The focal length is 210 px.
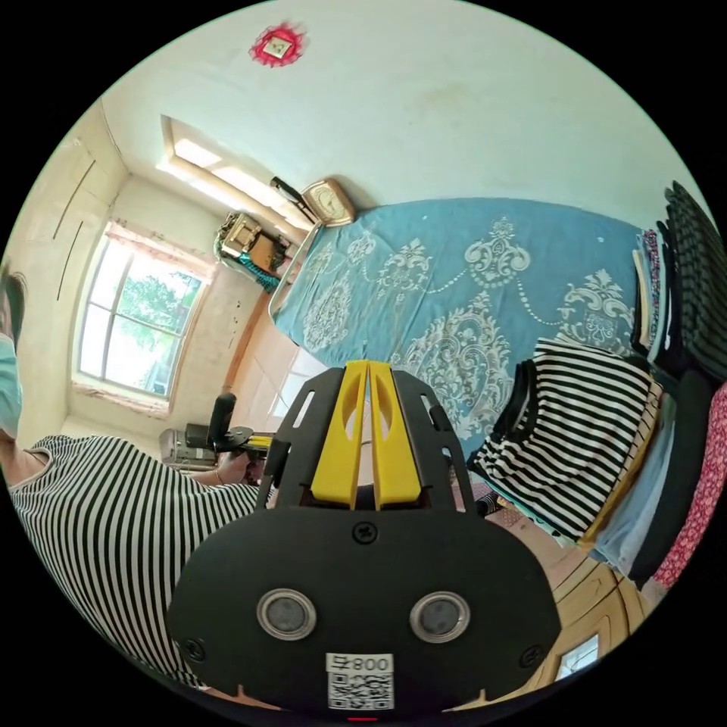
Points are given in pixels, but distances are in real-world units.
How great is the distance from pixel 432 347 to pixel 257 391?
10.017 feet

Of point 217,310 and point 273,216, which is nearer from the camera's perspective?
point 273,216

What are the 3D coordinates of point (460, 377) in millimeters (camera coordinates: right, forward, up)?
(330, 705, -31)

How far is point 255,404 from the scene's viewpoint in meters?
3.038

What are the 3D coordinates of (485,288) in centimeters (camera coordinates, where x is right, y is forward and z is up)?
(46.4, 72.0, 31.2)

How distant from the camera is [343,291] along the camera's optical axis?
1.275 metres

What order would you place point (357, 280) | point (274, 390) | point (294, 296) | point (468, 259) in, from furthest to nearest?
1. point (274, 390)
2. point (294, 296)
3. point (357, 280)
4. point (468, 259)

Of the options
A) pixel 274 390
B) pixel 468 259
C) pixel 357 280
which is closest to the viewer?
pixel 468 259

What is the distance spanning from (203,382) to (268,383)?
76.79 inches

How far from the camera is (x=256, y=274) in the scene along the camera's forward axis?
2952 millimetres

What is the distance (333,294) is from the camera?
1.334 meters

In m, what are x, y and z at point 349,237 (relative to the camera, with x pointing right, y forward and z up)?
(-0.127, 1.418, 0.985)

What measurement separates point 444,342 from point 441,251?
18.58 inches

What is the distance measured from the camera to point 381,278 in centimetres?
109.4

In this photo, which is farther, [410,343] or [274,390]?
[274,390]

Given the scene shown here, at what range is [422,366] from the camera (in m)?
0.809

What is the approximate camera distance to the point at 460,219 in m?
0.857

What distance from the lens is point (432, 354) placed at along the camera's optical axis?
799 mm

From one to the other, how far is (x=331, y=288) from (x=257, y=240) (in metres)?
2.384

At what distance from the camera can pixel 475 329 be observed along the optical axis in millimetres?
713

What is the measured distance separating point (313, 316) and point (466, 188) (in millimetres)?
1231

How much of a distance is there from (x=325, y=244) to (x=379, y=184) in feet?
2.315

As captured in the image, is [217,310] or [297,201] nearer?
[297,201]
